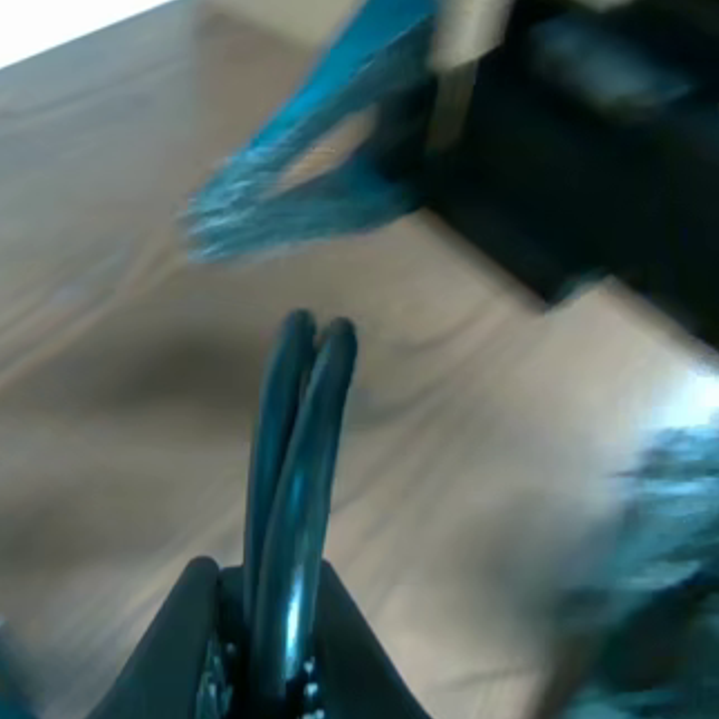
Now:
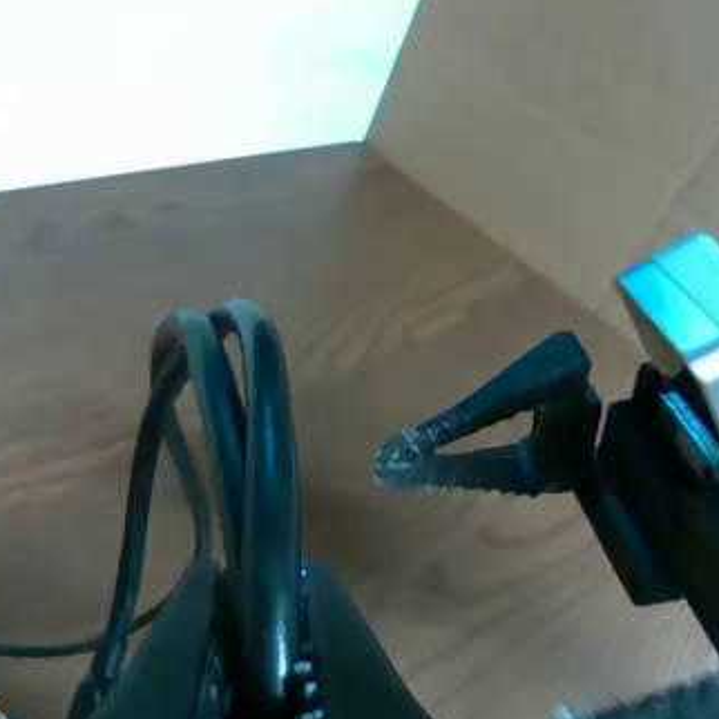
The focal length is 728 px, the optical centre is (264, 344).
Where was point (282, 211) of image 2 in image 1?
[124, 87]
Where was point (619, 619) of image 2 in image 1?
[541, 390]
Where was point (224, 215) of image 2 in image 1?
[63, 107]
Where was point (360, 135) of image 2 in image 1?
out of view
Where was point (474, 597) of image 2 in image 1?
[400, 410]
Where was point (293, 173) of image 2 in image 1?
[127, 44]
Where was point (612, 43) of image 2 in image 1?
out of view
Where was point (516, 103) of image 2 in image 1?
out of view
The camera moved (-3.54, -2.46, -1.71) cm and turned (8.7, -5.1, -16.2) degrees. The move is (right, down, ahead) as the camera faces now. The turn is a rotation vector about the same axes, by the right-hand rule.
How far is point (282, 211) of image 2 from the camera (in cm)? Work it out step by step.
In image 1: (124, 87)
Lens distortion: small
With the camera's turn undone = (124, 87) rotated by (-8.7, 5.1, 16.2) degrees = (252, 188)
Shift in x = 252 - 282 = -30 px
Pixels from centre = 252 - 264 = -12 px
Depth = (focal length * move right - pixels from centre * move ahead) / shift = (728 * (-3.54) - (-12) * (-1.71)) / (-30) = (-2577.12 - 20.52) / (-30) = -2597.64 / (-30) = 86.6 cm
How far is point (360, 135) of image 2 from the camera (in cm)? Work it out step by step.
In image 1: out of view, so can't triangulate
Depth by eye: about 106.7 cm
